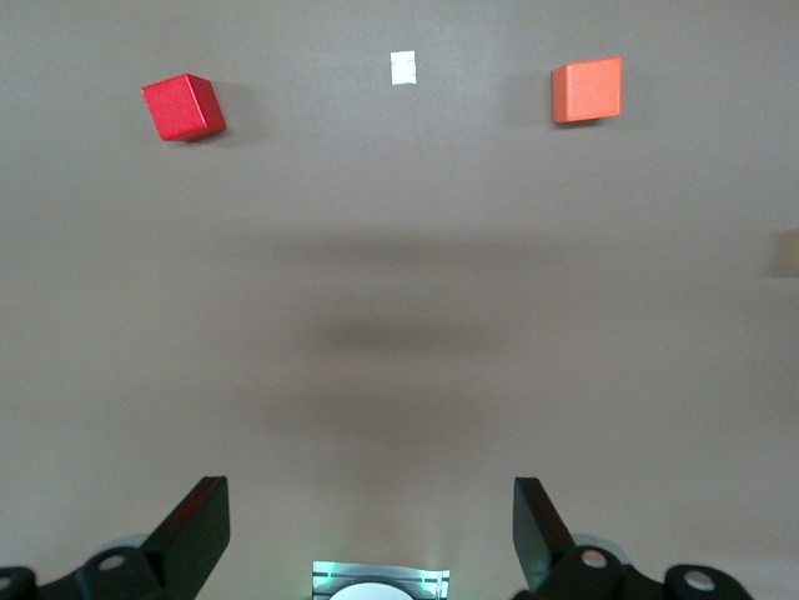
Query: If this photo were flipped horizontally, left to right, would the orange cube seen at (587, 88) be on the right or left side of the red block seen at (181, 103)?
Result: left
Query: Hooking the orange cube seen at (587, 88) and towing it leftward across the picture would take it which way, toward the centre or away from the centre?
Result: toward the centre
